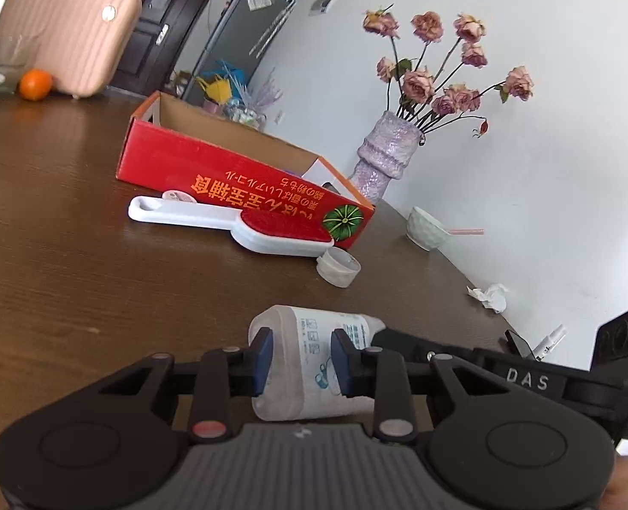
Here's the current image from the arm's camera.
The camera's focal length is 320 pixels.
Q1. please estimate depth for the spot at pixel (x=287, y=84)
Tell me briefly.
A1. The distance from the camera to the spot at pixel (x=287, y=84) is 1978 mm.

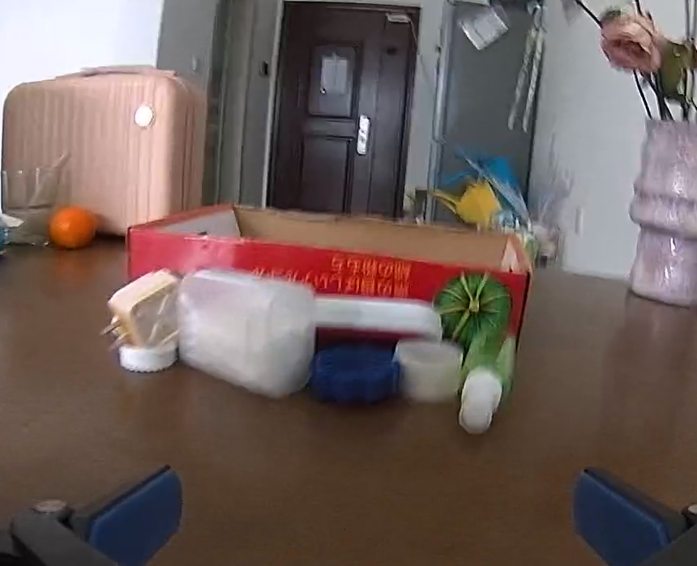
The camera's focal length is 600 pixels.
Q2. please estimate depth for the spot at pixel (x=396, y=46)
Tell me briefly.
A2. The distance from the camera to the spot at pixel (x=396, y=46) is 4688 mm.

